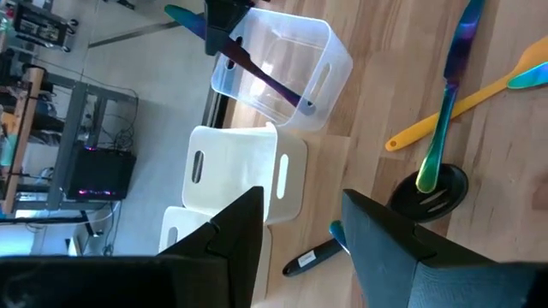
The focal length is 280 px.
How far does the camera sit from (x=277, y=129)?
0.35m

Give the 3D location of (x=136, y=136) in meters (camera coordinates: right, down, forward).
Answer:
(-1.423, -0.201, 2.820)

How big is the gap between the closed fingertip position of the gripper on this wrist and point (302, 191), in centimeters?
29.7

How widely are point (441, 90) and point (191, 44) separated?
2474mm

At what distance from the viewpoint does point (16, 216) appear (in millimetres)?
2571

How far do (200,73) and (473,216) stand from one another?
225.9 centimetres

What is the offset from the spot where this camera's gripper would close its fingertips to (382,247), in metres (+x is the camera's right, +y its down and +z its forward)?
(0.018, 0.005, -0.038)

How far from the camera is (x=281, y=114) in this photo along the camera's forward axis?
0.46m

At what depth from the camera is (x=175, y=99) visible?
244.1cm

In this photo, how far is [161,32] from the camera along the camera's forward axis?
2.81 metres

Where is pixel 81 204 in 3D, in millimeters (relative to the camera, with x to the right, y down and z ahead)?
(-1830, 453, 2588)

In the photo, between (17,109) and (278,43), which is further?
(17,109)

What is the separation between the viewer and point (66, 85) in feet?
8.17

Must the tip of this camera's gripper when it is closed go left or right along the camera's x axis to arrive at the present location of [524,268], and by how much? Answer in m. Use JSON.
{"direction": "right", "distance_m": 0.022}

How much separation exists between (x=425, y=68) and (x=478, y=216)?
6.76 inches

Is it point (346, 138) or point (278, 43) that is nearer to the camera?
point (346, 138)

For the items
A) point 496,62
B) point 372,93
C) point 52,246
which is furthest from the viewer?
point 52,246

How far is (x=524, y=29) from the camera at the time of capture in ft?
0.88

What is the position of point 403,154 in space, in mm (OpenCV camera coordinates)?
(150, -2, 325)

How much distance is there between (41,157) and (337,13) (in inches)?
129.96

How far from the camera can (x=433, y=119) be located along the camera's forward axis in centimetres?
30.3

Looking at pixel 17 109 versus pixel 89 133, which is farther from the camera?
pixel 89 133

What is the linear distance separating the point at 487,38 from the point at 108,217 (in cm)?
330.2

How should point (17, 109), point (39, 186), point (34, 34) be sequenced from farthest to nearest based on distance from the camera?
point (34, 34) → point (39, 186) → point (17, 109)

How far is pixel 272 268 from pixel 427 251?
0.40 metres

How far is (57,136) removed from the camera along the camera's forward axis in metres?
2.77

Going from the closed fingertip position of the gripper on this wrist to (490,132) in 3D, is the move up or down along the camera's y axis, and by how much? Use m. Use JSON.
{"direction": "up", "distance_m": 0.043}
